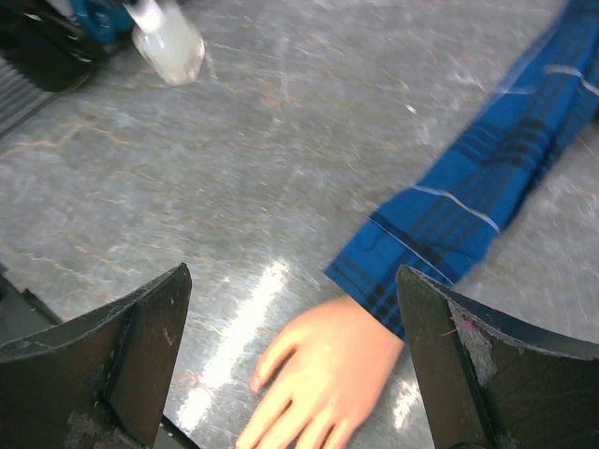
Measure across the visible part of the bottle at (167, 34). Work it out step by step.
True span ≈ 3.6 cm
Edge pixels: (142, 54), (187, 20)
Apparent span = √((187 - 142)² + (54 - 20)²) = 56 px
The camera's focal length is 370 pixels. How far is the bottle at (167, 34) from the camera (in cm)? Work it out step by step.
Distance from the camera = focal length · true span / apparent span = 370 · 3.6 / 56 = 23.8 cm
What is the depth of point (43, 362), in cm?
6.5
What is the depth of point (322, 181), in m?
0.341
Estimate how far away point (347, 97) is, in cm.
36.1
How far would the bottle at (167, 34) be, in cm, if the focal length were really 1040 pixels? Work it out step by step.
Distance from the camera = focal length · true span / apparent span = 1040 · 3.6 / 56 = 66.9 cm
